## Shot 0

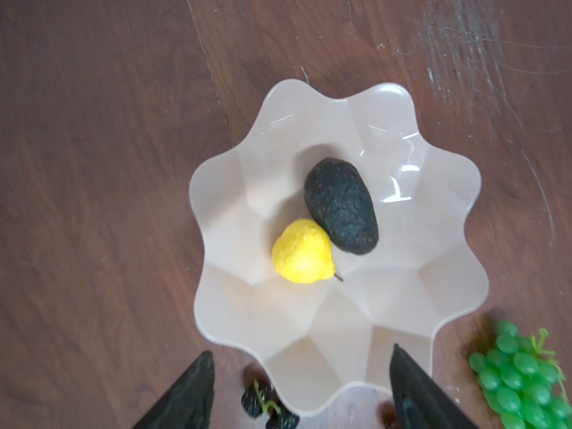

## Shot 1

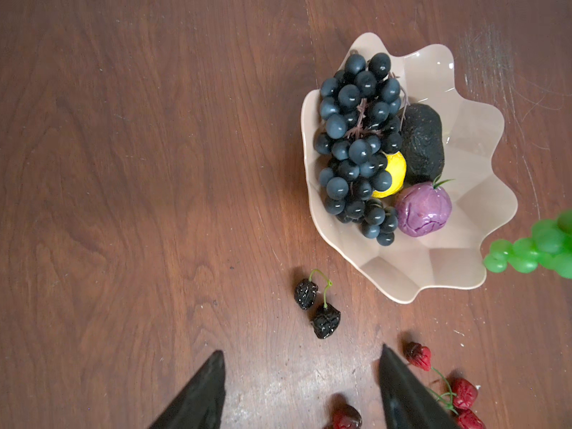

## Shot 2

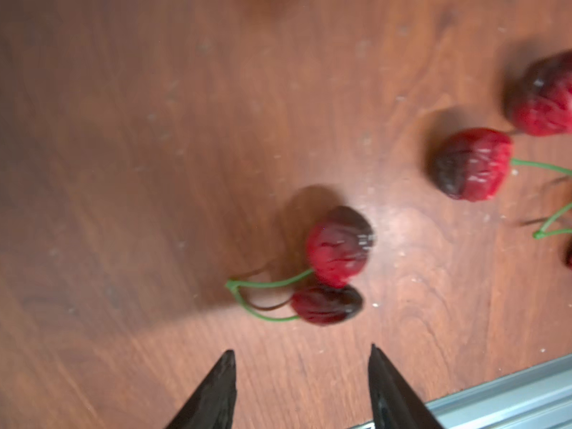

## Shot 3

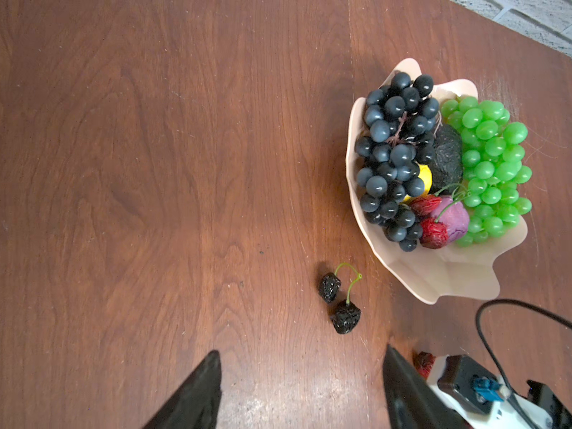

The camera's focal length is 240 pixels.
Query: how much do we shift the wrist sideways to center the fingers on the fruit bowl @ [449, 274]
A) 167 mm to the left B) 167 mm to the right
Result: B)
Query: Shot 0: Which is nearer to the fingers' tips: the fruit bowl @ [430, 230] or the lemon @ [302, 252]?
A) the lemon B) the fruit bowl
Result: A)
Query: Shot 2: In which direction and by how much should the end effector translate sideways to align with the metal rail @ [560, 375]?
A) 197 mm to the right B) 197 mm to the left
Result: A)
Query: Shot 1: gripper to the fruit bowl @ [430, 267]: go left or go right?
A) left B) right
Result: B)
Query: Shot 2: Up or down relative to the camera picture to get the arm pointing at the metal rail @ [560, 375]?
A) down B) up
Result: A)
